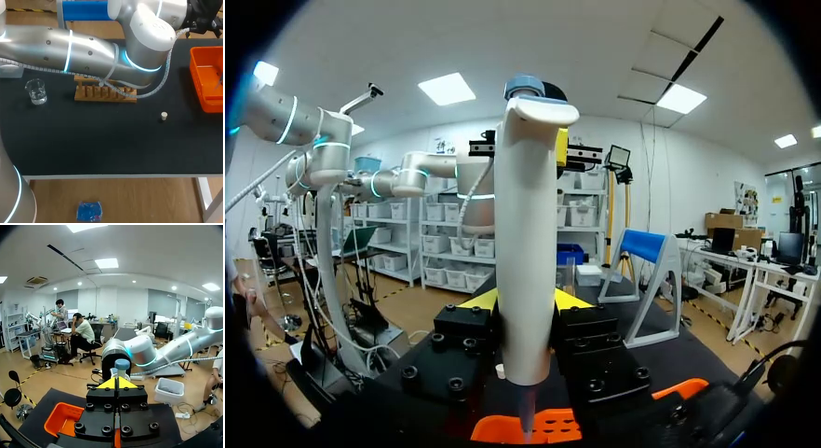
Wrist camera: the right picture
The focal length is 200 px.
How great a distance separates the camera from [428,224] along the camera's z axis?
2.363m

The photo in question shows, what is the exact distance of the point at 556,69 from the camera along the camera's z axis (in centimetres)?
165.9

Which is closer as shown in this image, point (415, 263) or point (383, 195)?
point (383, 195)

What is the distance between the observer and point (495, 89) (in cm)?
207.5

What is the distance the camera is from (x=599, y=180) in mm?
2107

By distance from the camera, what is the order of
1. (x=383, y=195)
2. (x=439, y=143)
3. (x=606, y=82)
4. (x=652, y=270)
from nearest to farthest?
1. (x=383, y=195)
2. (x=606, y=82)
3. (x=652, y=270)
4. (x=439, y=143)

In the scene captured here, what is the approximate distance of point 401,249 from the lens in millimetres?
2492

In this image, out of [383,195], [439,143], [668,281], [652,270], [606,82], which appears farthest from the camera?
[439,143]

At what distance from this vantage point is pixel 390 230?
2833 mm

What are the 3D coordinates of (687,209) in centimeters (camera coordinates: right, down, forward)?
(265.0, -14.7, 242.5)

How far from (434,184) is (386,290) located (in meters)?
1.640

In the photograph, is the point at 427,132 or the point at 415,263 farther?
the point at 427,132

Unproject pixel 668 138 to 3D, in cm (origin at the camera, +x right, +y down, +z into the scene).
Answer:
(238.4, -134.2, 247.1)

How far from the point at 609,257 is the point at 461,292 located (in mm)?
1919

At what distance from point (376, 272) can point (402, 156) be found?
218.1 centimetres

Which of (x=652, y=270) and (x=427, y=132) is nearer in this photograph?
(x=652, y=270)

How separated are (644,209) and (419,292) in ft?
11.133

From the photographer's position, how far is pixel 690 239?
1.748m

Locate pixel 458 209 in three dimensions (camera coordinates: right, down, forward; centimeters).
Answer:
(-84.5, -11.1, 231.8)

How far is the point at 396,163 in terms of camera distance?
119.43 inches

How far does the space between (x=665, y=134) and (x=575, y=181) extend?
2.026 meters

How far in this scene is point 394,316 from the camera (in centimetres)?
149.6

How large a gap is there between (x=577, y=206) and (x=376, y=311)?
205.2 cm
